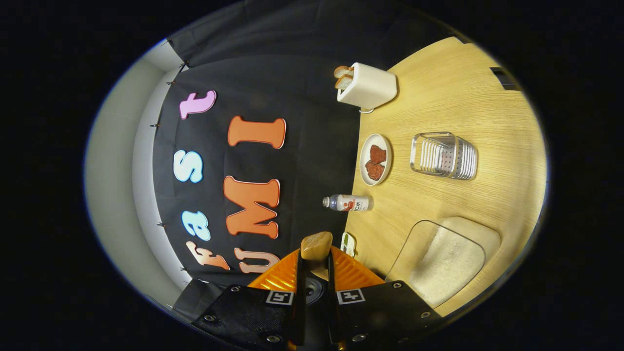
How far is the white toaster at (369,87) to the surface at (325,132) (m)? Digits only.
0.400
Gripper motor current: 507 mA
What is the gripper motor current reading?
507 mA
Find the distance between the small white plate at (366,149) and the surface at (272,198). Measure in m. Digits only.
0.515
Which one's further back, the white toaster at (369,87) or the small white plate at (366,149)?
small white plate
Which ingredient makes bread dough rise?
Yeast
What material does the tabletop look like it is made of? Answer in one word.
Wood
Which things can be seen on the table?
Bottle, plate of food, wire basket, white container, clear board
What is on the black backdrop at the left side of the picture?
Large colorful letters
